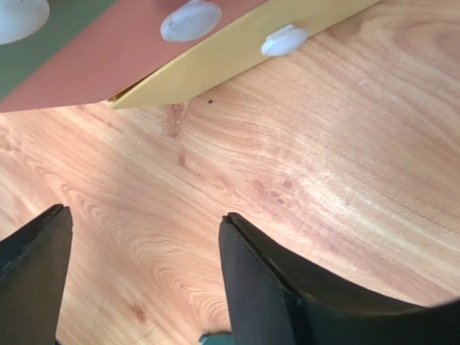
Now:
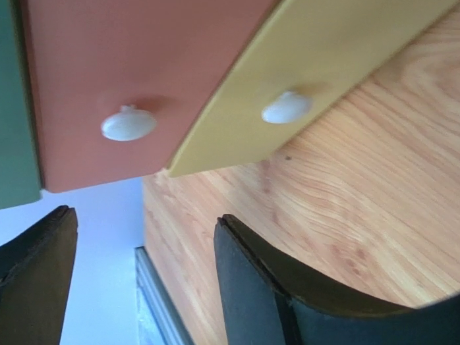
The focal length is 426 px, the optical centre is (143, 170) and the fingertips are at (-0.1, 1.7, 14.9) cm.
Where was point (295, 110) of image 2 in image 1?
[294, 43]
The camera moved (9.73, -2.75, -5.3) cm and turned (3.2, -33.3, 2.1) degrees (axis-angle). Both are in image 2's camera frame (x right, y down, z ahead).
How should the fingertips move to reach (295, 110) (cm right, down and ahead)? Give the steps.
Match in image 1: (294, 43)
Lens distortion: small
Without the rotation = (294, 43) rotated by (-3.2, 33.3, -2.1) degrees = (686, -6)
Shift in x = 686 − 295 = 391 px
Pixels from centre = 686 − 143 = 543 px
Depth = (focal length × move right − pixels from centre × move ahead) ÷ shift = (426 × 9.73 − 543 × (-5.3)) ÷ 391 = (4144.98 − (-2877.9)) ÷ 391 = 7022.88 ÷ 391 = 18.0 cm
Right of the camera = (x − centre x) × depth ÷ focal length = (295 − 143) × 18.0 ÷ 426 = 6.4 cm
Down from the camera = (y − centre y) × depth ÷ focal length = (110 − 170) × 18.0 ÷ 426 = -2.5 cm
Offset = (right, down, depth) − fingertips = (6.4, -2.5, 18.0) − (-0.1, 1.7, 14.9) = (6.5, -4.2, 3.1) cm
Between the fingers? no
